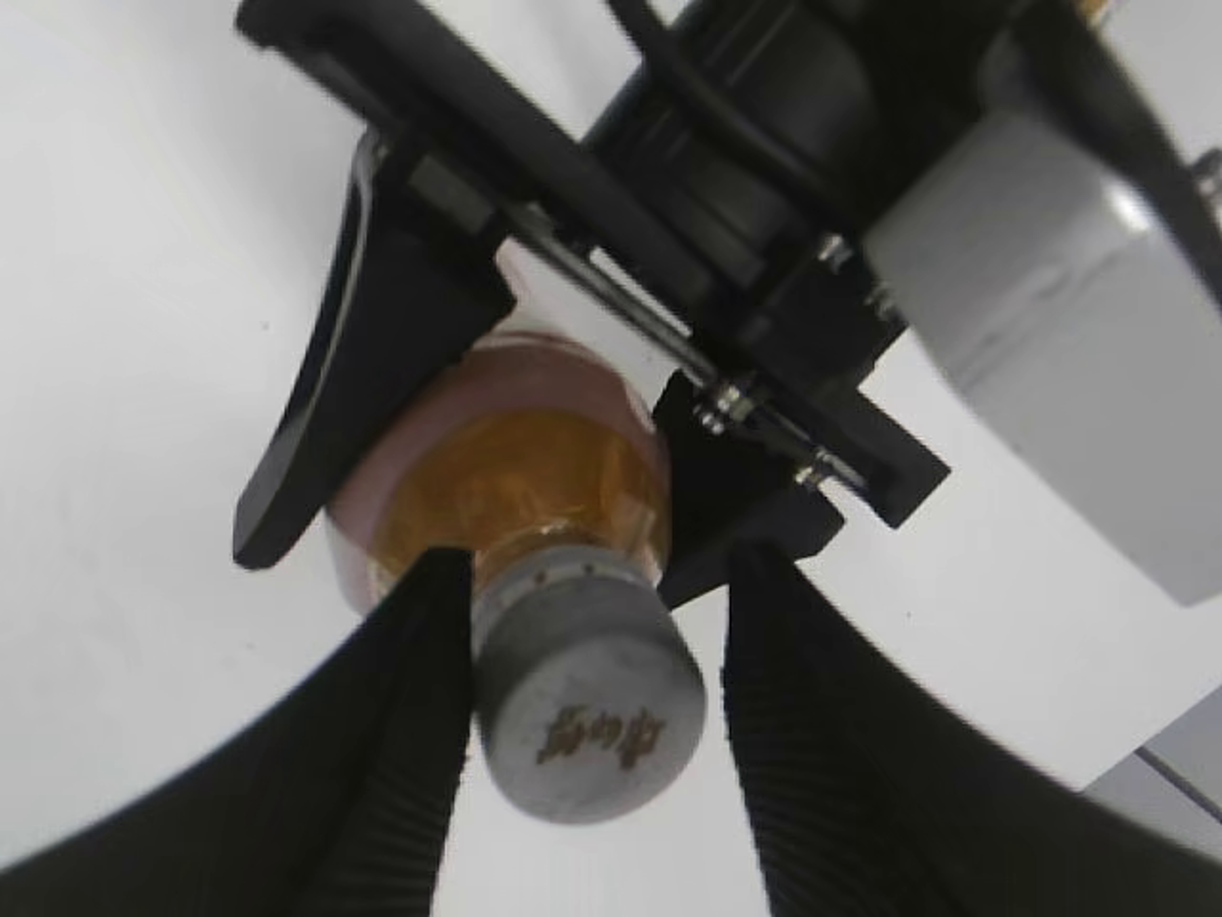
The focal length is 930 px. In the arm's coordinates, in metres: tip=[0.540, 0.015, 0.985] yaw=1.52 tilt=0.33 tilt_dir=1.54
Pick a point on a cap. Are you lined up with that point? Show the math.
Cap: pixel (587, 707)
Going straight down, the gripper lands at: (606, 620)
Error right in the picture ≈ -0.006 m
Error up in the picture ≈ -0.004 m
Picture right, in the arm's axes = (cos(yaw), sin(yaw)) = (cos(1.52), sin(1.52)) = (0.051, 0.999)
Picture up, in the arm's axes = (-sin(yaw), cos(yaw)) = (-0.999, 0.051)
Move = error right × picture right + error up × picture up = -0.006 × (0.051, 0.999) + (-0.004) × (-0.999, 0.051) = (0.004, -0.006) m
Target = tip + move = (0.540, 0.015) + (0.004, -0.006) = (0.544, 0.009) m
Distance to move = √(0.004² + (-0.006)²) = 0.007 m
Lined up (within 0.02 m)? 0.007 < 0.02, so yes
